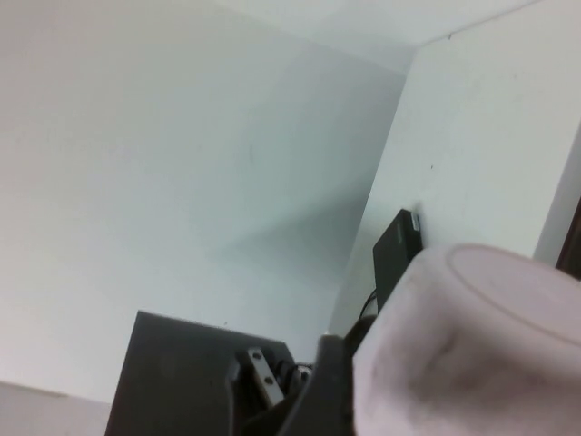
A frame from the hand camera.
The z-distance from the camera to the surface at x=161, y=34 is 1018 millimetres.
When the surface at x=358, y=262 and the surface at x=437, y=34 are compared by distance to the camera, the closer is the surface at x=437, y=34.
Between the surface at x=460, y=112 and the surface at x=251, y=147, the one more in the foreground is the surface at x=460, y=112.
A string stretched from the surface at x=437, y=34 to the surface at x=358, y=262 would measure 451 millimetres.
The distance between the camera and the surface at x=65, y=262 comes out to 1027 millimetres.
From the viewpoint of this photo, the surface at x=144, y=76 is 1017 millimetres away.
